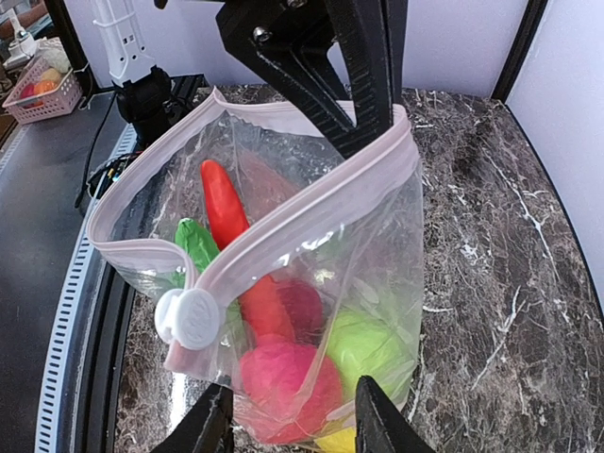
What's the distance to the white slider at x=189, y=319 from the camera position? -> ~7.3 centimetres
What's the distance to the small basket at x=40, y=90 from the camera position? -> ~56.4 centimetres
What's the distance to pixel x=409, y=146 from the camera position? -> ~8.7 centimetres
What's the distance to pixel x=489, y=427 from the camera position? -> ~28.4 centimetres
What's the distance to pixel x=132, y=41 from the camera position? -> ~35.6 centimetres
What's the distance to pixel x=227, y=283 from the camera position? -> ~8.8 centimetres
